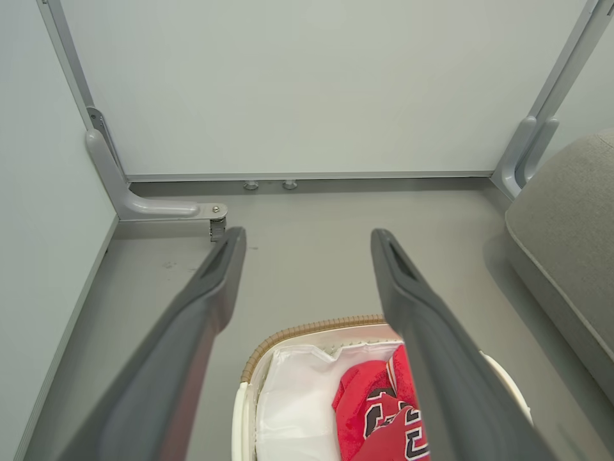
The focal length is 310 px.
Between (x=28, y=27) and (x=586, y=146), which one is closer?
(x=28, y=27)

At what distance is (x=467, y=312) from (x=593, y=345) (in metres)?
0.189

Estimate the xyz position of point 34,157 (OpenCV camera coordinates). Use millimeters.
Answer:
(-337, -91, 365)

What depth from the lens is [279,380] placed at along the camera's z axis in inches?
15.36

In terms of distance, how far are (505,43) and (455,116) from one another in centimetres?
16.3

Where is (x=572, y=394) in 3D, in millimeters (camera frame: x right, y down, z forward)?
(438, 272, 512)

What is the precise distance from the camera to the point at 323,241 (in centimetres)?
70.9

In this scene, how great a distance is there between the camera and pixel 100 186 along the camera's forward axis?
1.727 ft

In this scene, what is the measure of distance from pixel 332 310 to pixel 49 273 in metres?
0.440

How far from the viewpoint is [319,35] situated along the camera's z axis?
1.790ft

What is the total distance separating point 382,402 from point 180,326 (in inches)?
15.08

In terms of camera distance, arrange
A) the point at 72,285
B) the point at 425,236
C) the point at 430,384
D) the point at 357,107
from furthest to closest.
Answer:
1. the point at 425,236
2. the point at 357,107
3. the point at 72,285
4. the point at 430,384

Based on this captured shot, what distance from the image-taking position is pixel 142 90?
563 mm

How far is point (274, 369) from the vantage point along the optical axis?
15.04 inches

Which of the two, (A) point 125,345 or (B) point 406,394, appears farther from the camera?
(A) point 125,345

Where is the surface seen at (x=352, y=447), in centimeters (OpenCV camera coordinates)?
(5.3, 25.0, 36.3)

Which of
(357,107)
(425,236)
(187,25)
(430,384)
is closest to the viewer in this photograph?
(430,384)

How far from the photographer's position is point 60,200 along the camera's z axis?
1.365 feet

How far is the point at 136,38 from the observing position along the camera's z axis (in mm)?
501

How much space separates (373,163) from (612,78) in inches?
22.79

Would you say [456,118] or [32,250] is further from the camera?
[456,118]

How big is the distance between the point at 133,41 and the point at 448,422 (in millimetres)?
655

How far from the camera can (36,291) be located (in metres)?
0.368
